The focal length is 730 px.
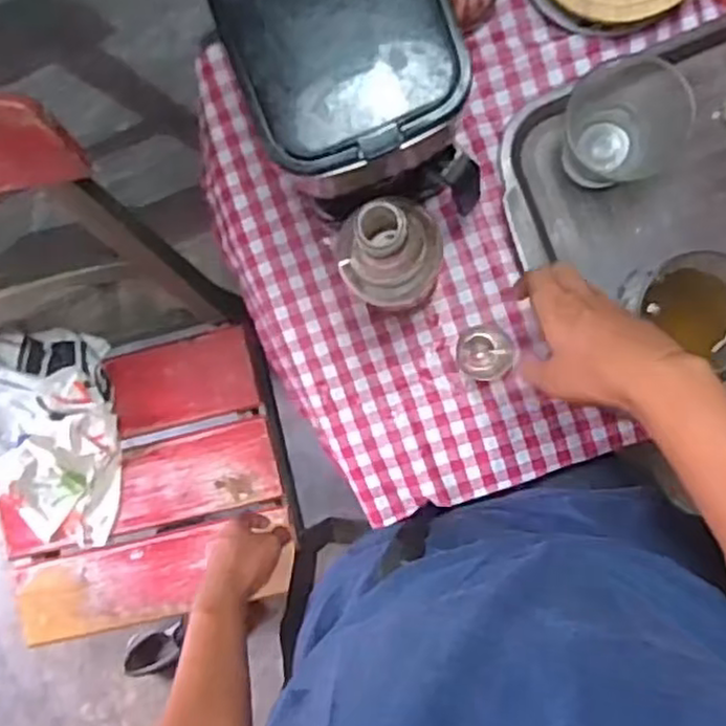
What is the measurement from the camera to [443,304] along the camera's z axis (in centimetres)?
69.0

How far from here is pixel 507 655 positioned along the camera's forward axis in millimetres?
335

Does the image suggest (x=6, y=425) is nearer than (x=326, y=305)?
No

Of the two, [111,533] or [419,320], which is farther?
[111,533]

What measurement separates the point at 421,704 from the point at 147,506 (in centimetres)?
75.3

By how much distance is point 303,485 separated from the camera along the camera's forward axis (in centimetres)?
127.7

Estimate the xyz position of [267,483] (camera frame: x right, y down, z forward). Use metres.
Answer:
(-0.131, 0.165, 0.974)

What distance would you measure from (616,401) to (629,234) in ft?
0.80

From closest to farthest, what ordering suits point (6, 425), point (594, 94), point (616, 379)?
point (616, 379) < point (594, 94) < point (6, 425)

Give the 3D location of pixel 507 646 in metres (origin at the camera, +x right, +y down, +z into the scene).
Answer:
(0.067, 0.134, 0.341)

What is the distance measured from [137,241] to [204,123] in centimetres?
13.2

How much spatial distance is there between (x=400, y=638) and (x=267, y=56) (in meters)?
0.34

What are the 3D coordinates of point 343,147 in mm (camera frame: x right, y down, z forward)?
(-14, -129, 452)

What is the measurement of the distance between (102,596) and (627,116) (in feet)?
2.84

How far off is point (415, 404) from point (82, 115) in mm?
444

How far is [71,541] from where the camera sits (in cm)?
98.0

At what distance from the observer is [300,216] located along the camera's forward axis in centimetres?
69.7

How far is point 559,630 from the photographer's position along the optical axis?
0.35m

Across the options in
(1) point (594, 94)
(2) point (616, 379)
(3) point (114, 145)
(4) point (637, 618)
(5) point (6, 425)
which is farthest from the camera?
(5) point (6, 425)

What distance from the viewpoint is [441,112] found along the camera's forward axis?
449 millimetres

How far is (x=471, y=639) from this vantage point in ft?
1.15

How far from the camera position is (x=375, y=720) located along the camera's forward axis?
0.31 m

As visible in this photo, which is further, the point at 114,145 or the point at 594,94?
the point at 114,145
